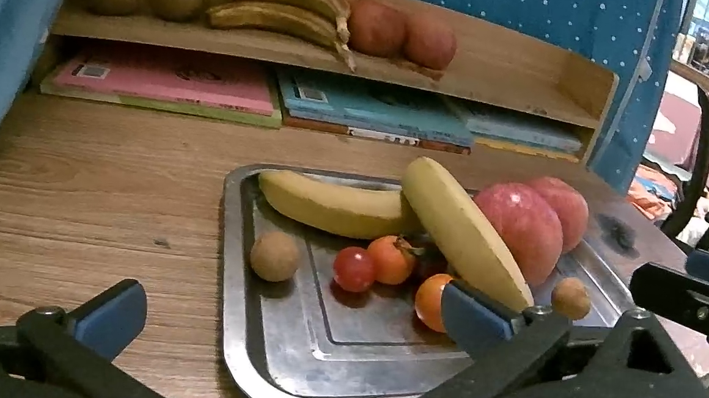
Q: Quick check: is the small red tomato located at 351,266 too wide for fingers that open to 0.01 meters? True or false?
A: True.
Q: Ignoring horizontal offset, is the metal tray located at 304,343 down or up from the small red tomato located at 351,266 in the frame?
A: Down.
